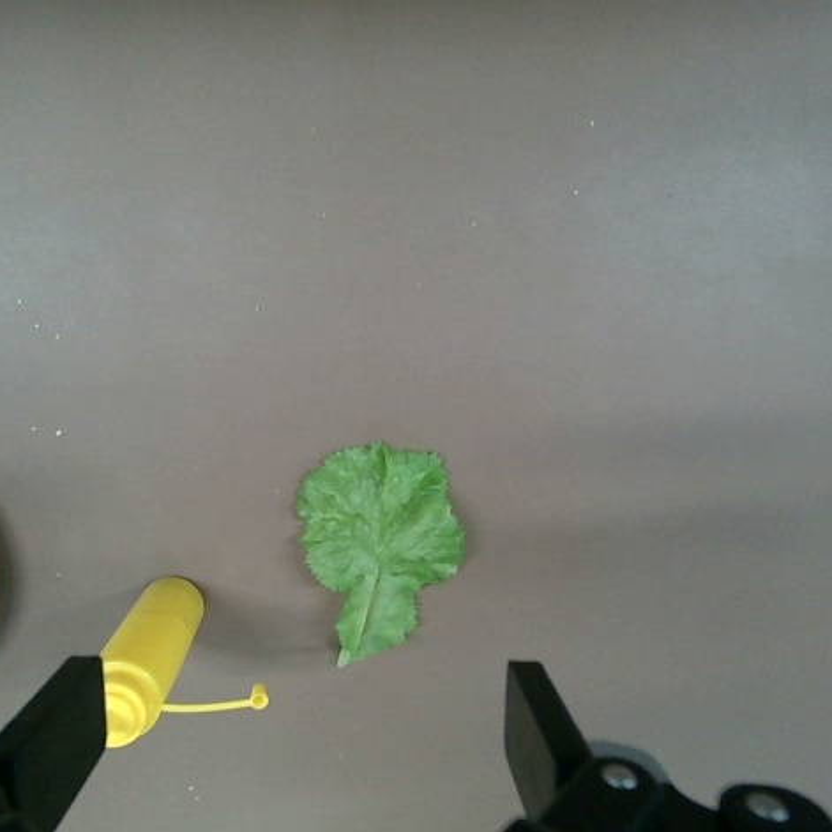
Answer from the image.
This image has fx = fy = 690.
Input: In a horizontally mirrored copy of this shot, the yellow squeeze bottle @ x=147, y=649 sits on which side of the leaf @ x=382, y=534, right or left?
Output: right
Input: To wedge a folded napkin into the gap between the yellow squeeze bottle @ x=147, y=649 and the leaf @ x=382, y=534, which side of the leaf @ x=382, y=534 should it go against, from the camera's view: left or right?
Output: left
